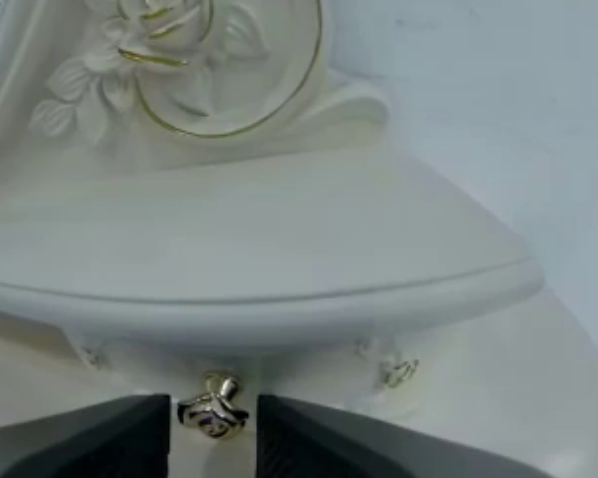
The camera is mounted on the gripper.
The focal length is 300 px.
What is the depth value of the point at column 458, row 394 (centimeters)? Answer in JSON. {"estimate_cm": 13.8}
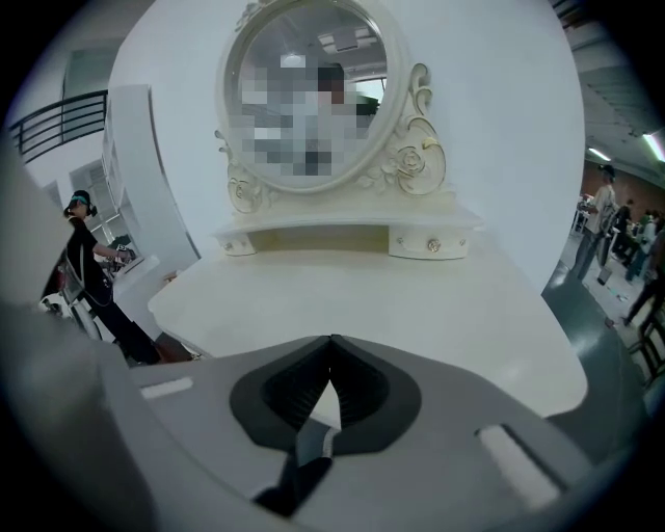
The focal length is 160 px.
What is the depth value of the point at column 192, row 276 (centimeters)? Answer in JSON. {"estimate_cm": 40.9}
